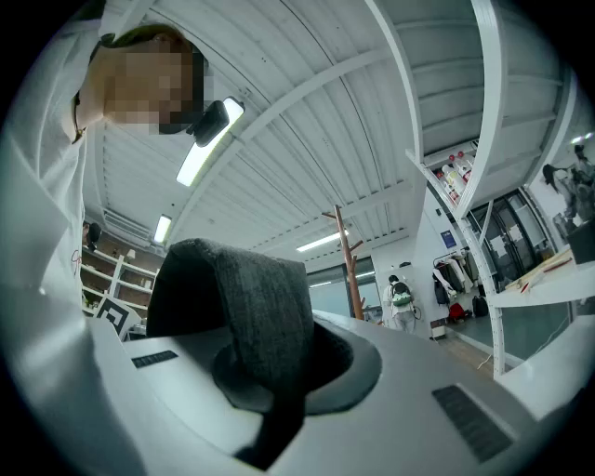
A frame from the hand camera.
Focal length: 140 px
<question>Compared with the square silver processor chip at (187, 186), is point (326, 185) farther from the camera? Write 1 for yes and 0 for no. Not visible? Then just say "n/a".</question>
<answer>n/a</answer>
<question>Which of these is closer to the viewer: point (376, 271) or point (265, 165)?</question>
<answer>point (265, 165)</answer>
